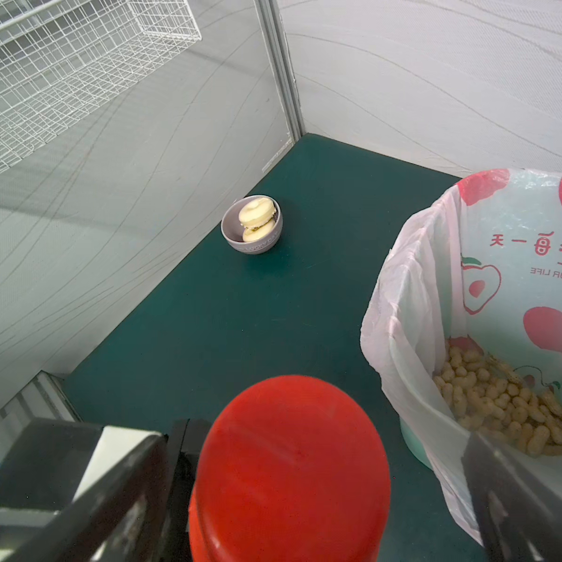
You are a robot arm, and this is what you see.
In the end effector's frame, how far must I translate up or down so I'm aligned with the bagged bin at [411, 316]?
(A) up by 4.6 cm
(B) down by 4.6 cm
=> B
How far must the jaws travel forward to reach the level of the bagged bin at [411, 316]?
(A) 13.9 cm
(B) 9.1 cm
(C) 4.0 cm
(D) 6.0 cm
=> A
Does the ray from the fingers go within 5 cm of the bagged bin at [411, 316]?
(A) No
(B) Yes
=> A
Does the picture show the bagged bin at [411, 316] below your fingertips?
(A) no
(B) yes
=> A
